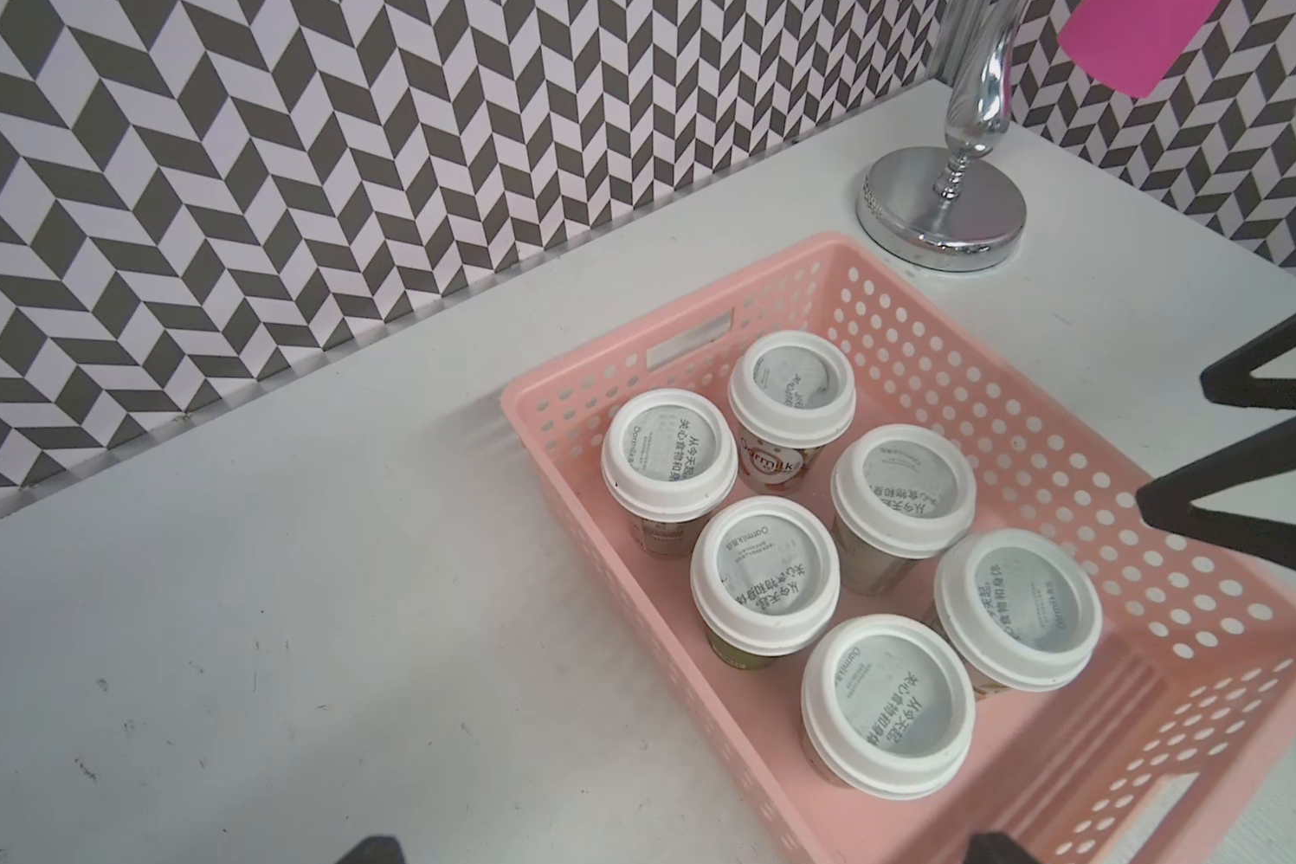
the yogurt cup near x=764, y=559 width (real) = 0.070 m
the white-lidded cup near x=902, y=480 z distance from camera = 0.312 m
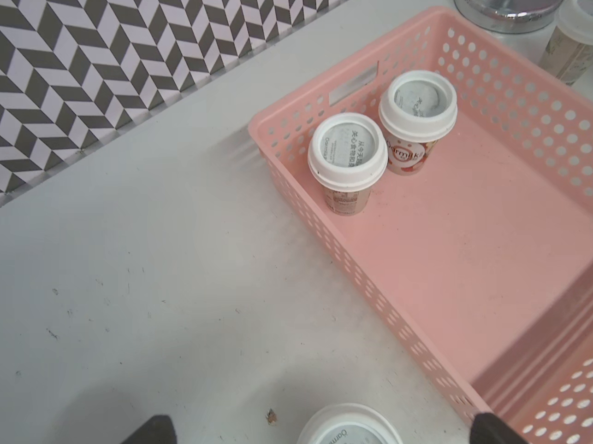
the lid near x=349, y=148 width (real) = 0.068 m
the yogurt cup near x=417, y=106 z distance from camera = 0.304 m
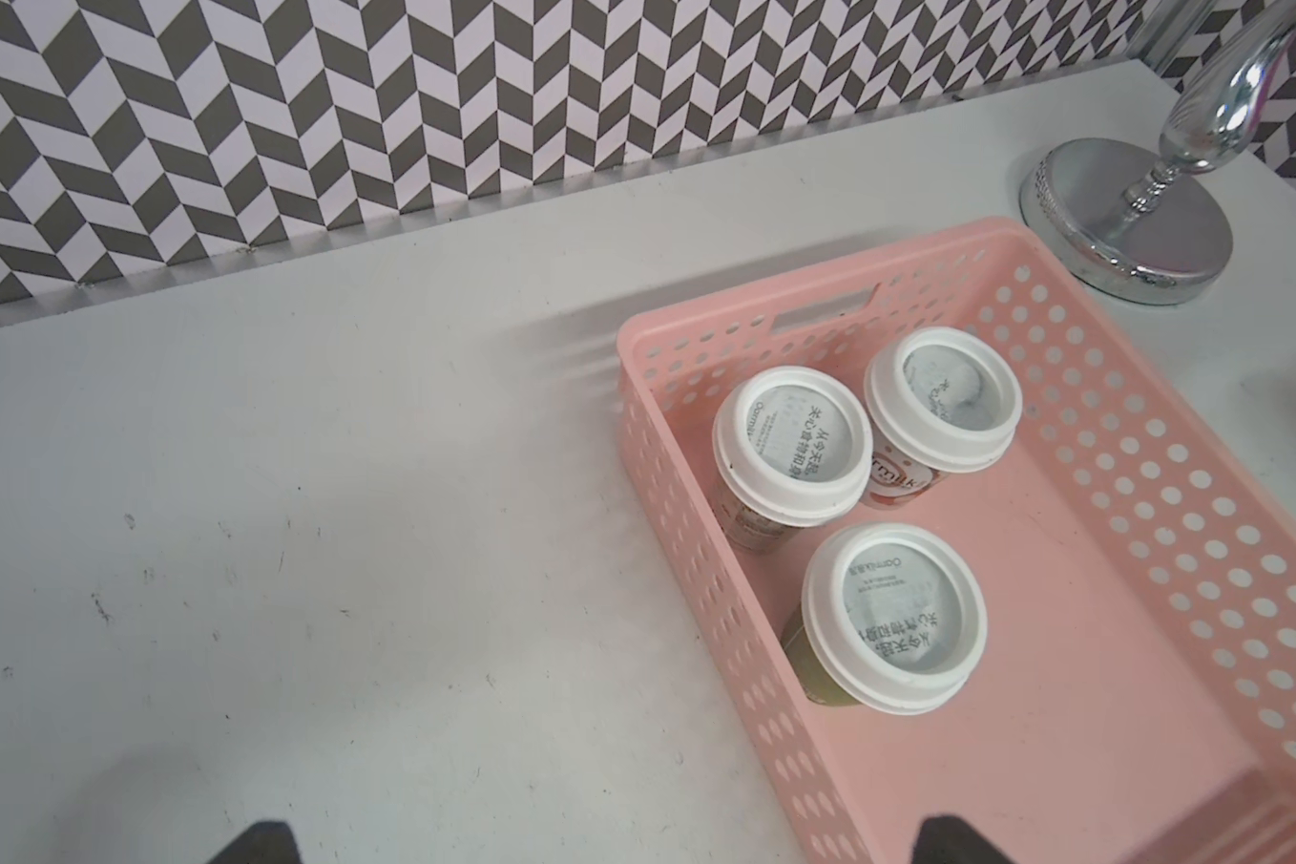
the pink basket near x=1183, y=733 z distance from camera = 0.321 m
